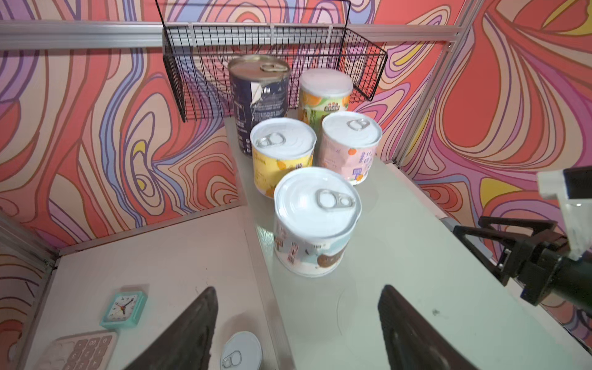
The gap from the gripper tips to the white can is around 3.0 in.
